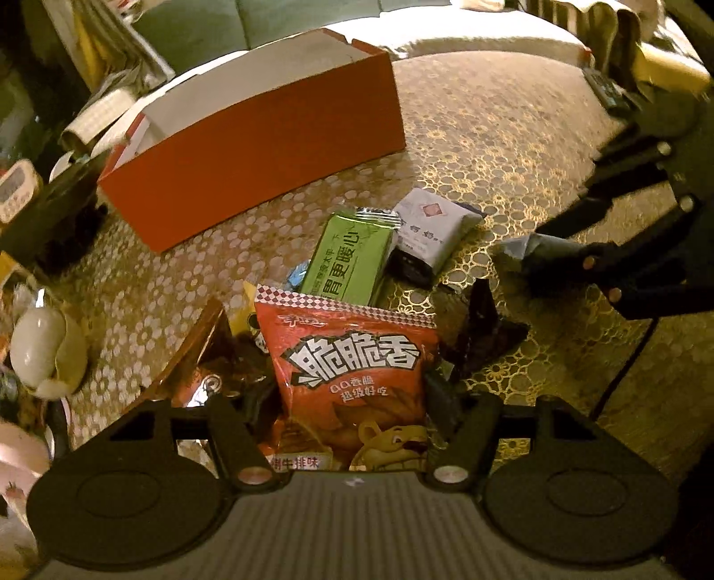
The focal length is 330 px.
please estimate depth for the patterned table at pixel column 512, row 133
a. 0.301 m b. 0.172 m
a.

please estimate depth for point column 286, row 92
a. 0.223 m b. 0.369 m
a.

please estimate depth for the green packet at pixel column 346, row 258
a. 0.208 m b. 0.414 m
a.

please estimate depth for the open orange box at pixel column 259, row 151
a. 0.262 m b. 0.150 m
a.

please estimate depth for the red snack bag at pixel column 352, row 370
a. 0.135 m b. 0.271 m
a.

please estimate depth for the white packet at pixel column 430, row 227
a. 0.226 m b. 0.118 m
a.

